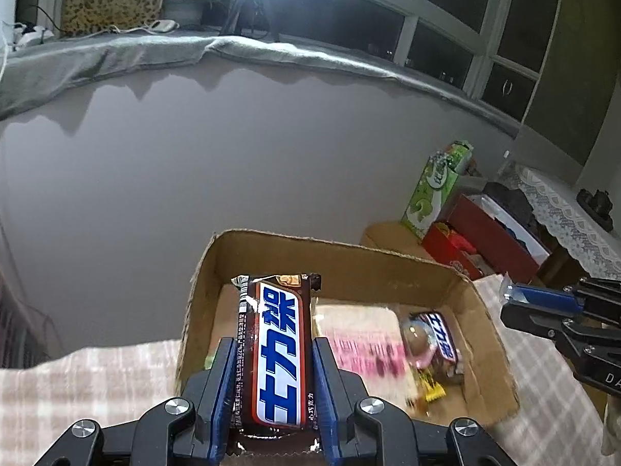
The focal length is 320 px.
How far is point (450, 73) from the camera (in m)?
1.461
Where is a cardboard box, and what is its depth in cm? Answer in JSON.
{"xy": [361, 274], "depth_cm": 29.7}
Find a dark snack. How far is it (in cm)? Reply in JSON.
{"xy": [273, 408], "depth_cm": 9.5}
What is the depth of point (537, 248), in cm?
69.6
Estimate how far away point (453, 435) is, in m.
0.062
